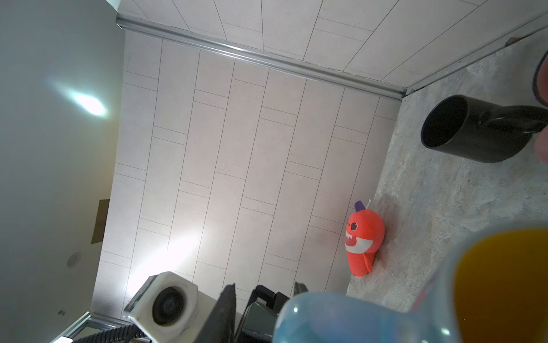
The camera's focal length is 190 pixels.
[request] From the camera's view, which side of the black mug faces away from the red plush toy, left or right, so a sideways reach there won't hit the red plush toy?
[reply] right
[request] If a level laser beam moves upward across the image from its bottom, which of the black mug or the red plush toy does it cross first?
[reply] the red plush toy
[request] If this scene were split into depth-ordered layers for compositing, would the layer for the red plush toy sit below the layer for the black mug?
[reply] yes
[request] In a horizontally flipped print of this photo, which half, right or left, should you tell a friend to check for the red plush toy?
[reply] left
[request] Imagine wiping the image blank with a sideways stroke beginning at the right border. Does the black mug vanish ahead of the centre point?
[reply] yes
